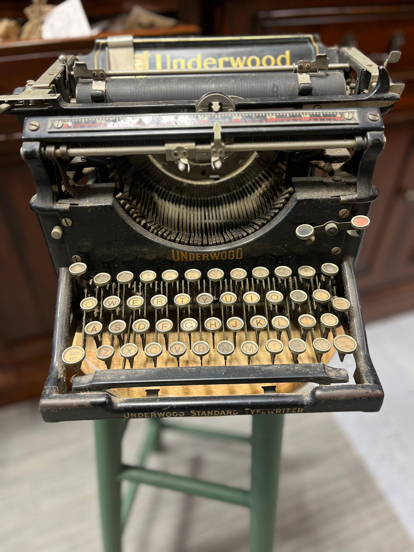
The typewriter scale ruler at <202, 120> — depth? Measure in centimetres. The typewriter scale ruler at <202, 120> sits about 46.1 centimetres away.
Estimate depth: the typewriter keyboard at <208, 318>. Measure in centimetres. Roughly 50.2 centimetres from the viewpoint.
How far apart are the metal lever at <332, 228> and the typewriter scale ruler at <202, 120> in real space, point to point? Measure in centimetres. It comes to 12.6 centimetres.
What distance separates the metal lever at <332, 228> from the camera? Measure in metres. It's about 0.488 metres away.
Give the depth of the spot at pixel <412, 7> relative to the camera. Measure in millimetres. I'd say 696 millimetres.
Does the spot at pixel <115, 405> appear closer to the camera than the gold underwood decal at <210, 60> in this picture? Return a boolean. True
